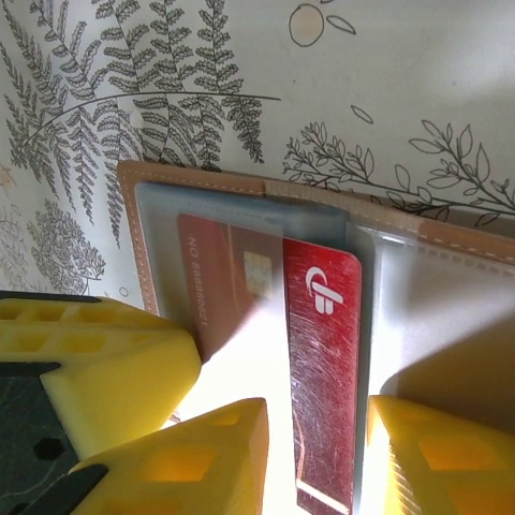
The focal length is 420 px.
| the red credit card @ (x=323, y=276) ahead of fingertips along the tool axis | 1 cm |
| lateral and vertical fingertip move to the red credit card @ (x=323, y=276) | 0 cm to the right; 3 cm up |
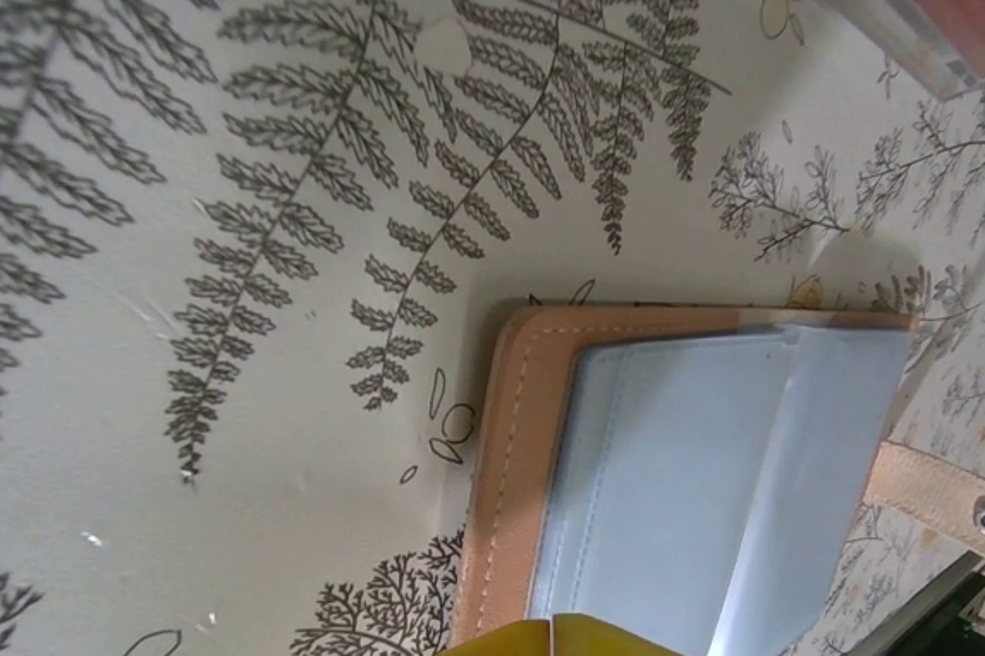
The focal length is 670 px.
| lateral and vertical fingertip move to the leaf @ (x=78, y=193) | 4 cm to the left; 6 cm up |
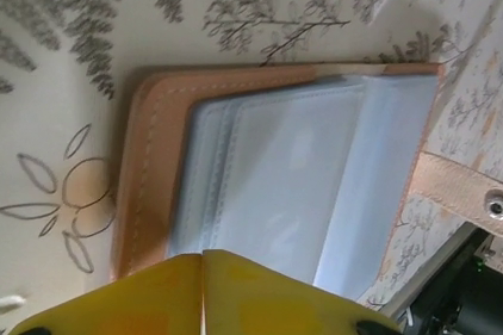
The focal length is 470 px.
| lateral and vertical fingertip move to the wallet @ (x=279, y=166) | 2 cm to the right; 1 cm up |
